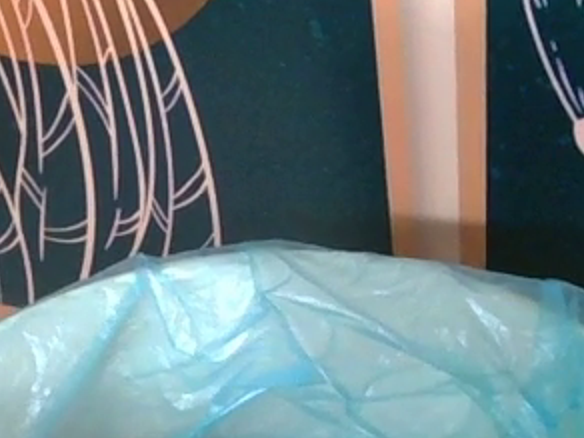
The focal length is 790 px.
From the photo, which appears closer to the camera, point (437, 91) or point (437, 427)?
point (437, 427)

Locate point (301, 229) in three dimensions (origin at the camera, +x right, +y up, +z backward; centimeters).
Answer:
(0.4, -0.5, -40.6)

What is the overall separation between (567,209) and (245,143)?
0.476 ft

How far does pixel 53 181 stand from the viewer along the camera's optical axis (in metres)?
0.448

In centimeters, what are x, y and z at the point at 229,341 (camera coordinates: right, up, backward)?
(-2.1, -4.1, -26.4)

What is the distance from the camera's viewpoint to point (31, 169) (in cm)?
44.7

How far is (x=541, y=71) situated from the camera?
31.3 cm

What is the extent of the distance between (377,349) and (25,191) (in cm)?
28.9

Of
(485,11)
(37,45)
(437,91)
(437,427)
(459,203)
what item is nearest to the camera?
(437,427)

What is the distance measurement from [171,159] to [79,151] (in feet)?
0.190

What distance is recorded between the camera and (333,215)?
393 mm

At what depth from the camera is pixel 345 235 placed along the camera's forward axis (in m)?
0.399

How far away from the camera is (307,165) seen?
37.8cm

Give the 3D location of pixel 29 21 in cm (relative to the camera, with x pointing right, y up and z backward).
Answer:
(-13.1, 9.9, -38.0)

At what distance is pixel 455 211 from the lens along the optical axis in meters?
0.367

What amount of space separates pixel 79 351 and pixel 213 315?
45 mm

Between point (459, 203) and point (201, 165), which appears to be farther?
point (201, 165)

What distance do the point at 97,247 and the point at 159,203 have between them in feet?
0.221

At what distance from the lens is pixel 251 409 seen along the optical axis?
0.279 meters

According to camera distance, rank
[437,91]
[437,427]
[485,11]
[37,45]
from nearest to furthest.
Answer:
[437,427] → [485,11] → [437,91] → [37,45]

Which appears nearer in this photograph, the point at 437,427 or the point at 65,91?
the point at 437,427

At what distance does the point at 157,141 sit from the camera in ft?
1.316
